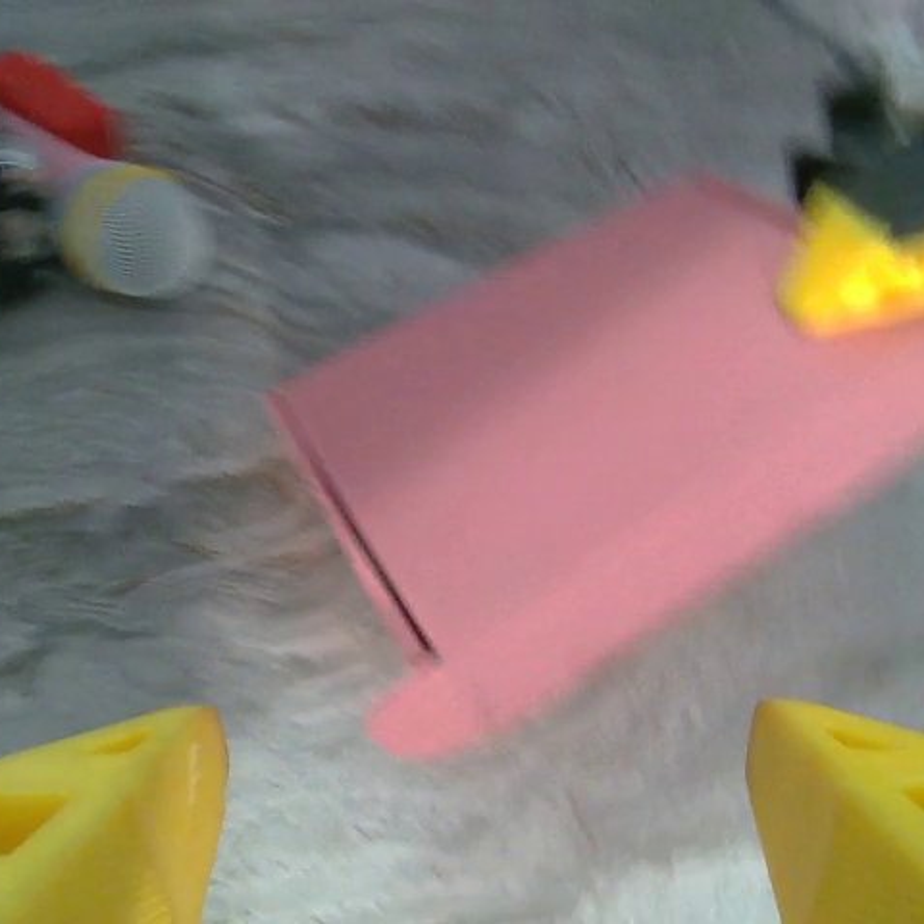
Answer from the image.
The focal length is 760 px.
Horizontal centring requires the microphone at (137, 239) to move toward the right.
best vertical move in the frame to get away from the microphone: down
